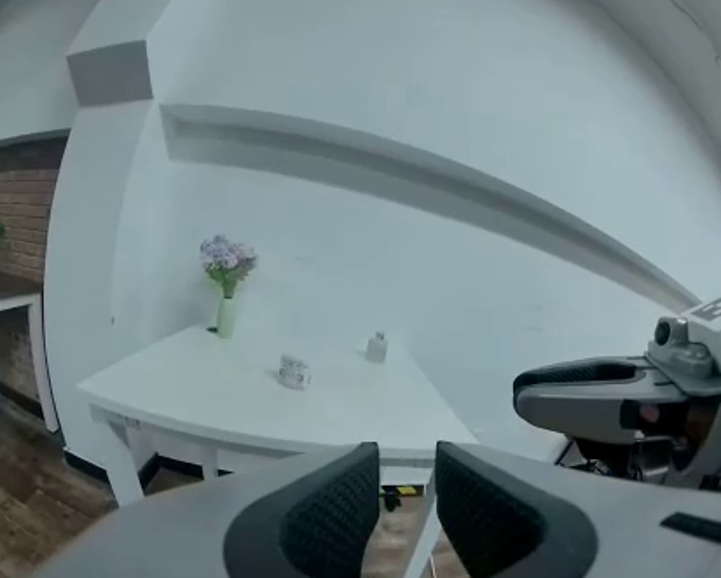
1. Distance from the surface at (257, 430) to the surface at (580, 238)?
1529 mm
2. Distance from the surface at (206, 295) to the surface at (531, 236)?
1391 mm
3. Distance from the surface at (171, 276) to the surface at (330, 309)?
642 mm
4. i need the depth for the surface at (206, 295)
964 mm
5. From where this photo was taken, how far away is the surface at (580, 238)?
1056 mm
